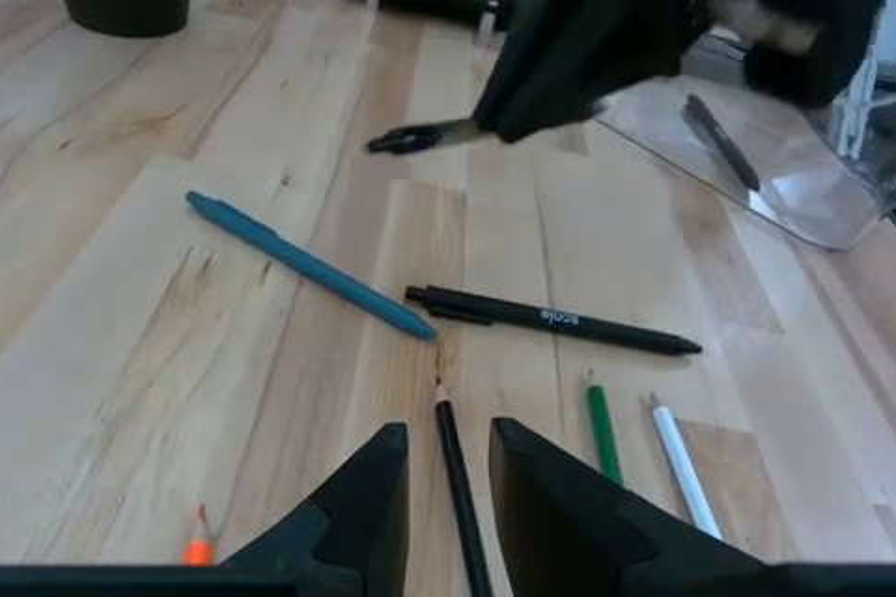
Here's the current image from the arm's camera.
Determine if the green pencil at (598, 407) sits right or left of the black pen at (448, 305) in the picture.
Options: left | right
right
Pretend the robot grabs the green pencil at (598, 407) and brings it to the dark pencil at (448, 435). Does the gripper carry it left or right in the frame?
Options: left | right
left
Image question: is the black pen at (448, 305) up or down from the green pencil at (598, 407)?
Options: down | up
up
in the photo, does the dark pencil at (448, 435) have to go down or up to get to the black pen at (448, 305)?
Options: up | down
up
